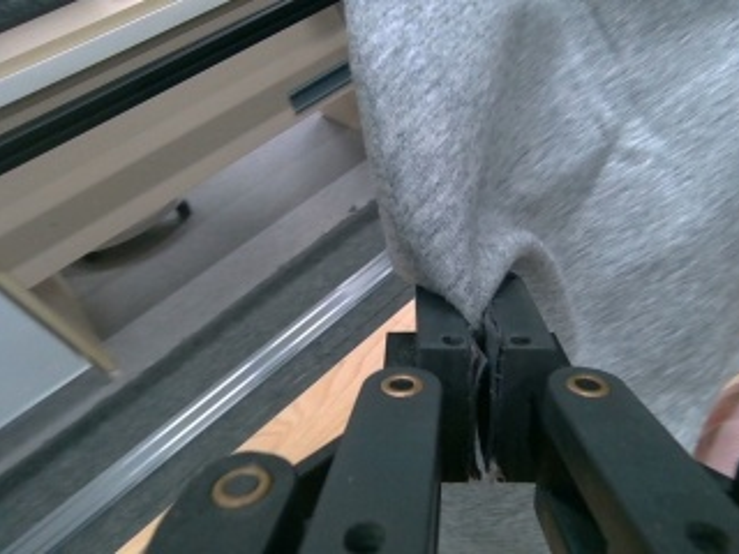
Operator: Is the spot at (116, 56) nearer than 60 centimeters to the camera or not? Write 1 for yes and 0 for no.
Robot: 0
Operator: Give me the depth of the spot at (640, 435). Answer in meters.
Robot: It's 0.060 meters away.
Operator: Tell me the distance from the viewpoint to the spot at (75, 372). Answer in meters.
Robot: Maybe 1.308 meters.
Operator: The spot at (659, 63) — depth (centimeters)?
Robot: Its depth is about 13.3 centimeters.
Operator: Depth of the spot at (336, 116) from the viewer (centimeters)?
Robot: Roughly 193.6 centimeters from the viewpoint.
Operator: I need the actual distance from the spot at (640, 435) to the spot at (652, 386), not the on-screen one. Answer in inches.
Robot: It comes to 4.7 inches.
